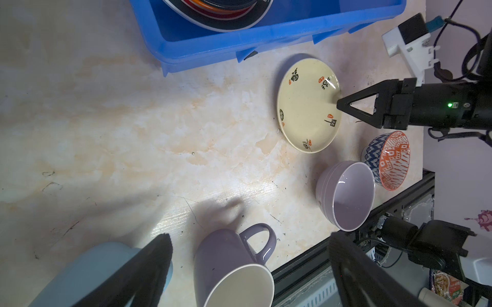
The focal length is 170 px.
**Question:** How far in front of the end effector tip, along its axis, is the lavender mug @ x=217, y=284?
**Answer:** ~3.7 centimetres

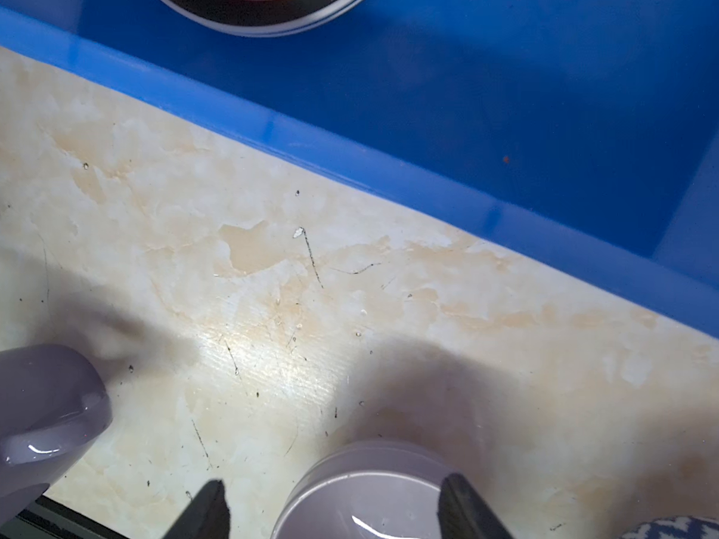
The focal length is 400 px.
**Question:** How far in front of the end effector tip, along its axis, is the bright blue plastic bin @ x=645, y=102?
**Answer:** ~13.9 centimetres

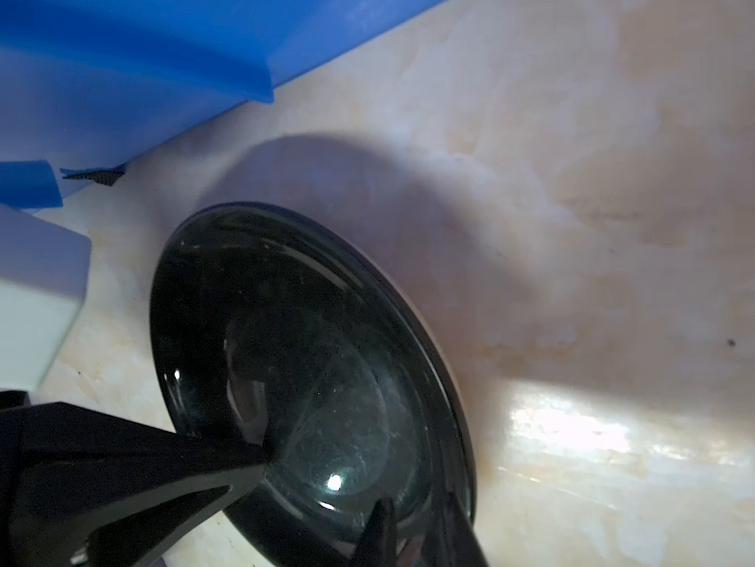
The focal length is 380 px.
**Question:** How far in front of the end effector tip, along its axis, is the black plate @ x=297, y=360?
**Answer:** ~6.1 centimetres

